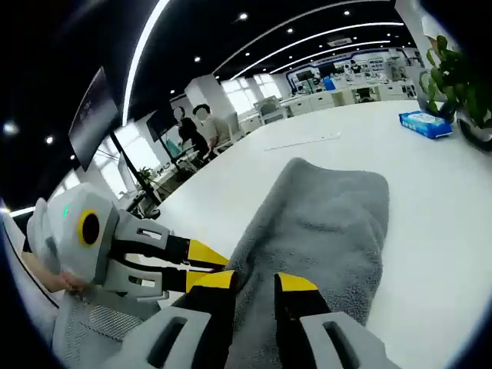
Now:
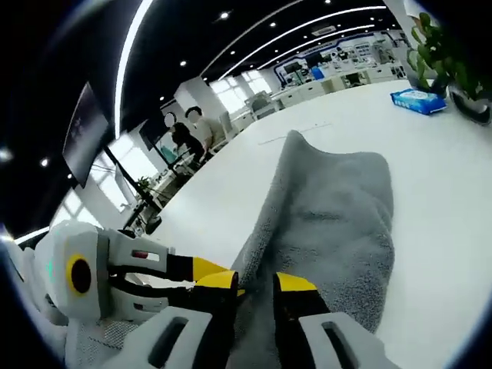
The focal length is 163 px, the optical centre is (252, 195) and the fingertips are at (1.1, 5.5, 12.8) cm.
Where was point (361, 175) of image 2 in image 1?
[359, 193]
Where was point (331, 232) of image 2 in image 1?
[326, 243]
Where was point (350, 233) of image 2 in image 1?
[343, 247]
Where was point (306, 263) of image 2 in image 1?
[300, 269]
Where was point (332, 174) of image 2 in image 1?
[330, 190]
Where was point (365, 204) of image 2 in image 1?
[360, 221]
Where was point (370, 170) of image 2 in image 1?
[369, 189]
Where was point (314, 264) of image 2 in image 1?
[307, 270]
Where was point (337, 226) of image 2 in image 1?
[332, 238]
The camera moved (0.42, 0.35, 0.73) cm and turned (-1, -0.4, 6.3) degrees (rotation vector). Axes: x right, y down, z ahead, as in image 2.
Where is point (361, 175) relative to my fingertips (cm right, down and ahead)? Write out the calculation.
In image 1: (359, 193)
Lens distortion: too large to triangulate
Depth by eye ≈ 17.8 cm
Right of the camera ≈ 14.4 cm
Down from the camera ≈ -2.6 cm
Offset = (right, down, depth) - fingertips = (14.4, -2.6, 17.8) - (1.1, 5.5, 12.8) = (13.3, -8.1, 5.0) cm
Is that point where the fingertips would close? no
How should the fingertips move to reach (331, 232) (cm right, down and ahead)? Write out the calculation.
In image 1: (326, 243)
Lens distortion: small
With the camera's turn undone = (326, 243) rotated by (1, 0.4, -6.3) degrees = (332, 232)
Parallax in x = 332 - 331 = 1 px, too small to triangulate
Depth by eye ≈ 14.6 cm
Right of the camera ≈ 7.9 cm
Down from the camera ≈ 3.8 cm
Offset = (right, down, depth) - fingertips = (7.9, 3.8, 14.6) - (1.1, 5.5, 12.8) = (6.8, -1.7, 1.8) cm
Is that point where the fingertips would close? no
